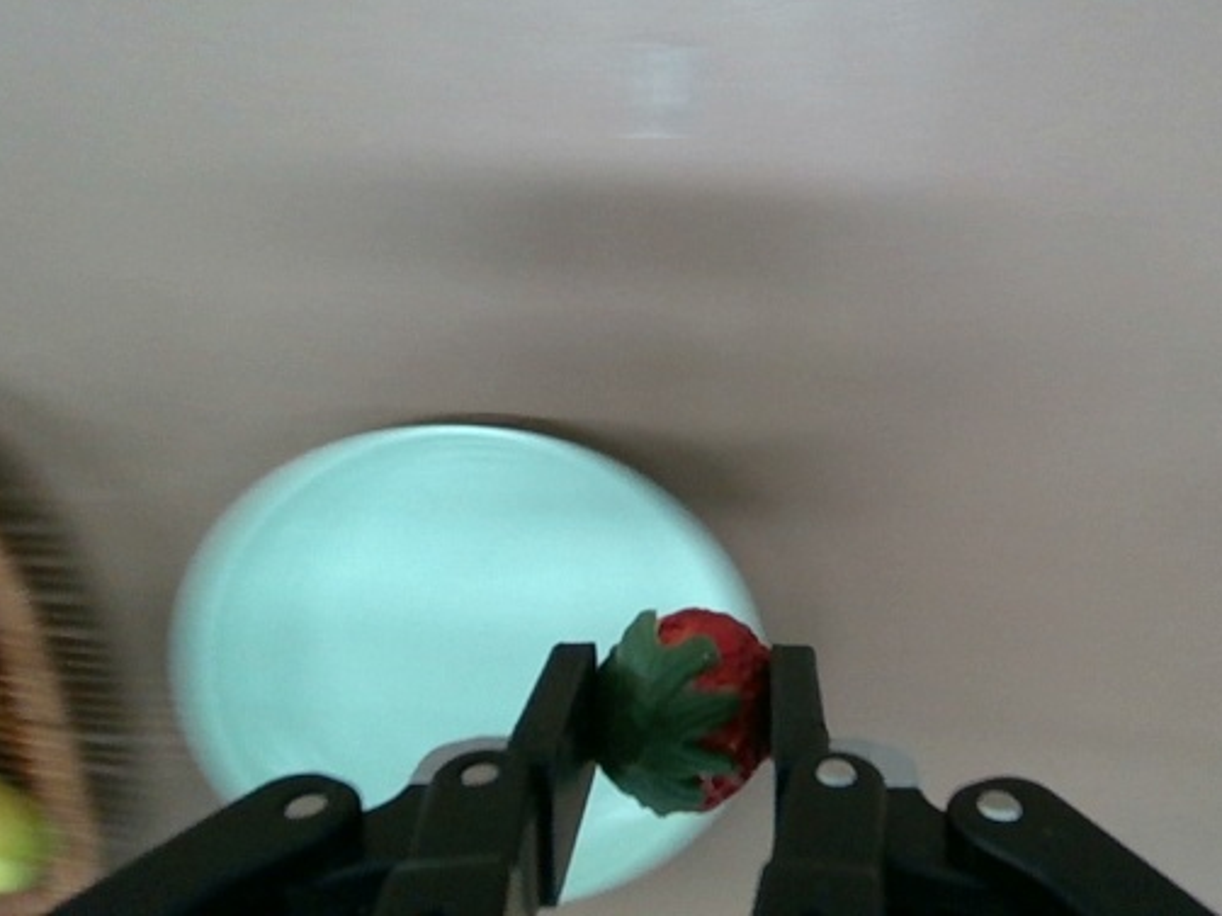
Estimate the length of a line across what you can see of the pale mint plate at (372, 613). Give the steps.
True span ≈ 18.8 cm
Edge pixels: (178, 705), (652, 485)
Span in pixels = √((652 - 178)² + (705 - 485)²) = 523 px
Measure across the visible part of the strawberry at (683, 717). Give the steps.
True span ≈ 3.0 cm
Edge pixels: (683, 611), (683, 810)
Span in pixels = 810 - 611 = 199 px
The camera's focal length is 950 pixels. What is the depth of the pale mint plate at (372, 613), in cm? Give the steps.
Depth = focal length × true span / span in pixels = 950 × 18.8 / 523 = 34.1 cm
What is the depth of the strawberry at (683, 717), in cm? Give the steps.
Depth = focal length × true span / span in pixels = 950 × 3.0 / 199 = 14.3 cm
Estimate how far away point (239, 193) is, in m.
0.311
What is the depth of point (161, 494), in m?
0.338
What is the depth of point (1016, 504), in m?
0.350
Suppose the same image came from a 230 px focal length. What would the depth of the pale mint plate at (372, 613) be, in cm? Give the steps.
Depth = focal length × true span / span in pixels = 230 × 18.8 / 523 = 8.3 cm
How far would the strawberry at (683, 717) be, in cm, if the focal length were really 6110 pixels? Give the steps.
Depth = focal length × true span / span in pixels = 6110 × 3.0 / 199 = 92.1 cm
